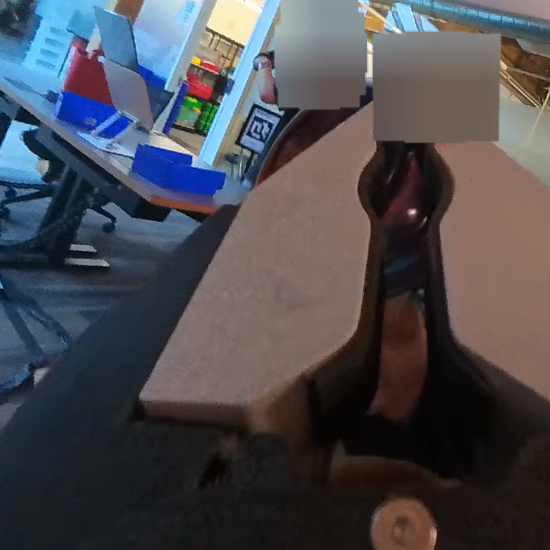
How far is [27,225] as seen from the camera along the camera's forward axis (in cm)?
352.6

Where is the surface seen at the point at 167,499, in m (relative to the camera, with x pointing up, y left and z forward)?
(-0.021, 0.009, 0.066)

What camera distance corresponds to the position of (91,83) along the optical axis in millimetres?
3256

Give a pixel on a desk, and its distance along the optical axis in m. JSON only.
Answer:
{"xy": [41, 107], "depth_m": 2.709}

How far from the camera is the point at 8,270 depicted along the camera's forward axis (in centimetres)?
298.3

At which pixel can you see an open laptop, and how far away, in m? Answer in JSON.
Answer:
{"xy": [125, 57], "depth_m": 2.232}

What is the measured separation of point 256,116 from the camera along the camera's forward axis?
3673mm

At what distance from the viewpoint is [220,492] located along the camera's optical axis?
0.203 feet

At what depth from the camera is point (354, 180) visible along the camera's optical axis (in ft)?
0.324

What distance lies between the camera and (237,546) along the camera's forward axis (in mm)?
58

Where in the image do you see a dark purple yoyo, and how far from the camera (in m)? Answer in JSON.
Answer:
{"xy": [409, 212], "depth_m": 0.135}

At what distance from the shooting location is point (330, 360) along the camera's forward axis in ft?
0.241
